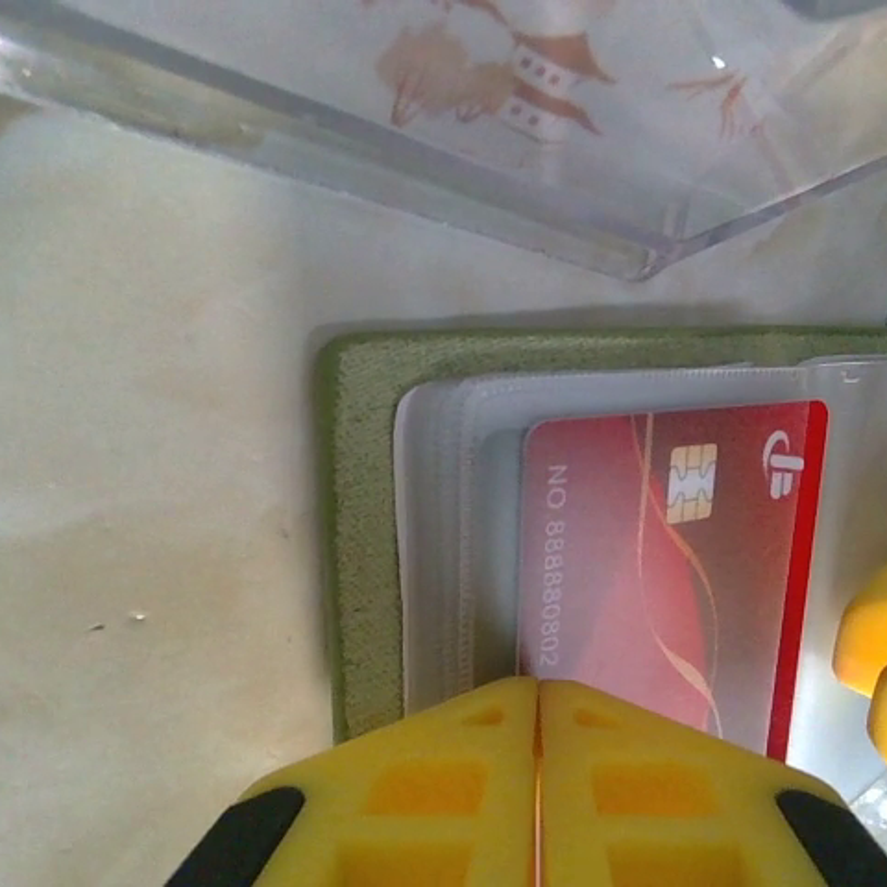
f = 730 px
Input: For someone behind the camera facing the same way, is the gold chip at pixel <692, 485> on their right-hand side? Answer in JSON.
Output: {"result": "yes"}
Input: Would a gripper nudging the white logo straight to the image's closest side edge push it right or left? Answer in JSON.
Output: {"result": "right"}
